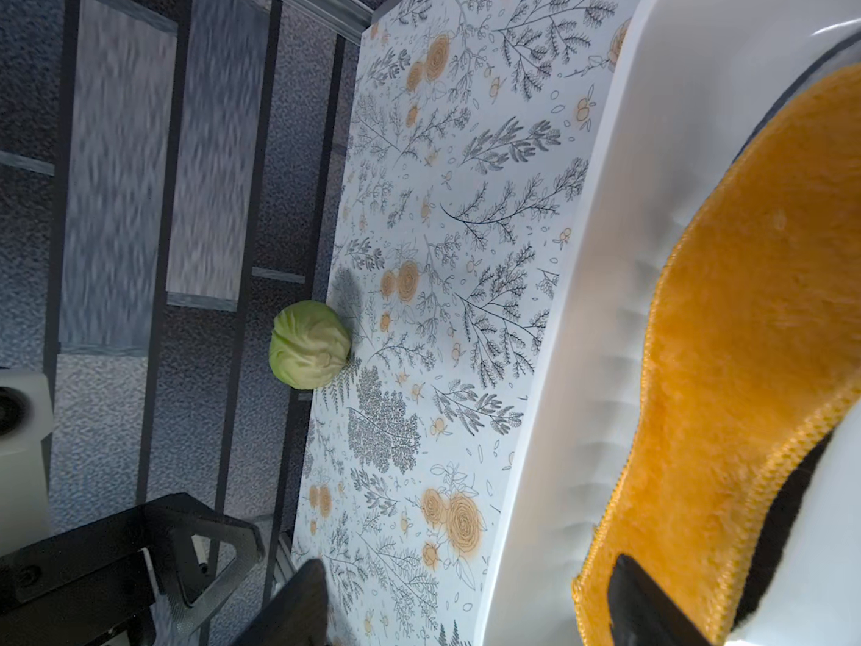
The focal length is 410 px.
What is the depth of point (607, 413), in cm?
21.5
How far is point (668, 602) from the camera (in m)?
0.080
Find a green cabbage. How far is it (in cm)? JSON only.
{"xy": [310, 335], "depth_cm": 45.4}
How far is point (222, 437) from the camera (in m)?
0.588
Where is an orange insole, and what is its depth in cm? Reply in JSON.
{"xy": [806, 261], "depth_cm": 14.3}
